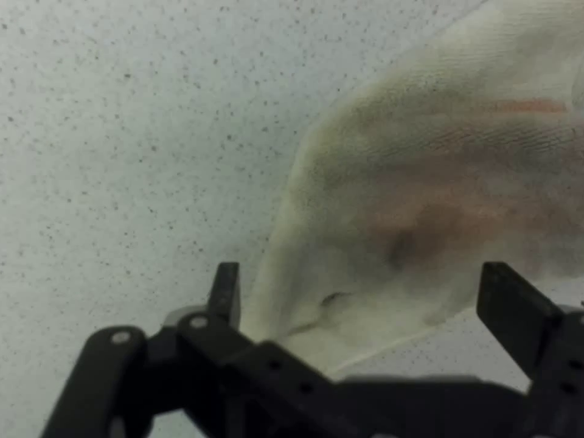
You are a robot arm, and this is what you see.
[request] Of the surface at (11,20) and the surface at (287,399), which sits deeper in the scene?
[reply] the surface at (11,20)
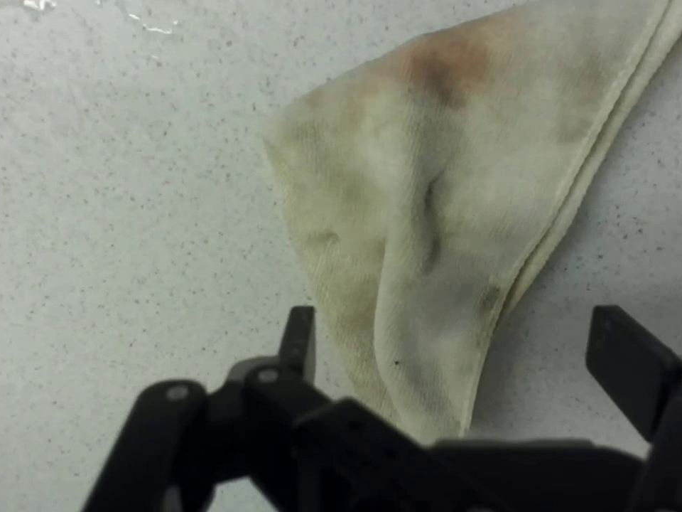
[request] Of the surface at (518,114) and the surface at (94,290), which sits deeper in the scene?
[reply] the surface at (94,290)
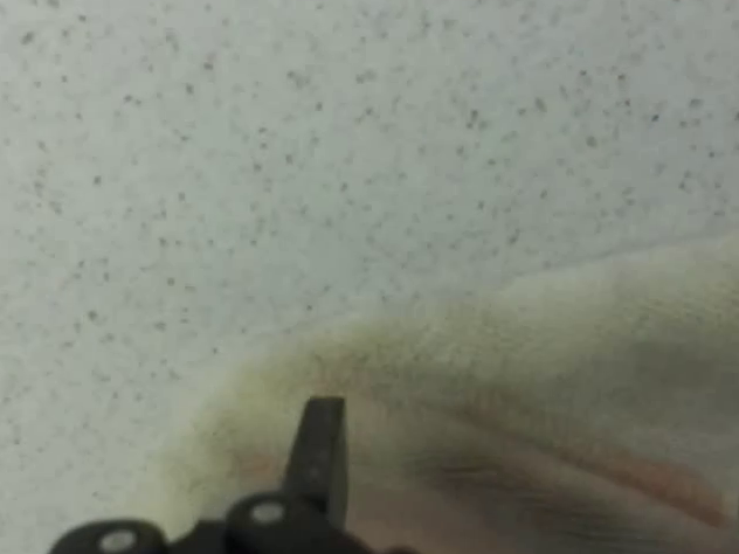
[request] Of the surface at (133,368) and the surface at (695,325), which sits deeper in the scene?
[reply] the surface at (133,368)
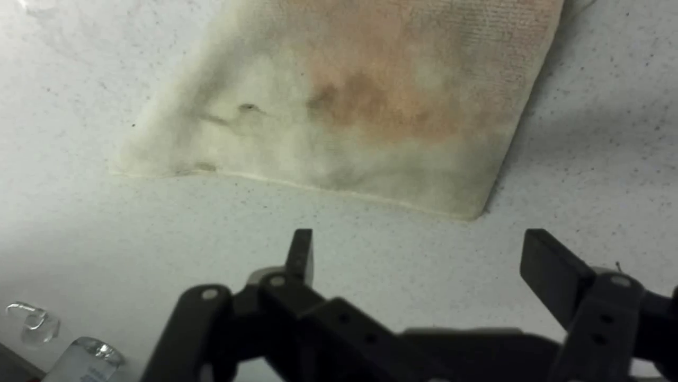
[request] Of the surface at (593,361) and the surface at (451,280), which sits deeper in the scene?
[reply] the surface at (451,280)
